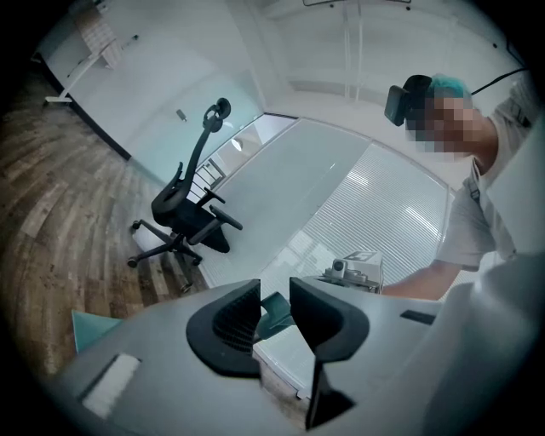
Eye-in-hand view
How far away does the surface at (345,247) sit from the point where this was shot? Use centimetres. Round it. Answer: 91 cm or so.
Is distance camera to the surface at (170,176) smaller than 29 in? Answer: no
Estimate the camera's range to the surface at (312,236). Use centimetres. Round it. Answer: The camera is 101 cm from the surface at (312,236).
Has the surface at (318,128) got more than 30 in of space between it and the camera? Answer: yes
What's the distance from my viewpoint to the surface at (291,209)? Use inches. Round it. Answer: Close to 46 in.
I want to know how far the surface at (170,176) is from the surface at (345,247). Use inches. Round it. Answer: I get 103 in.
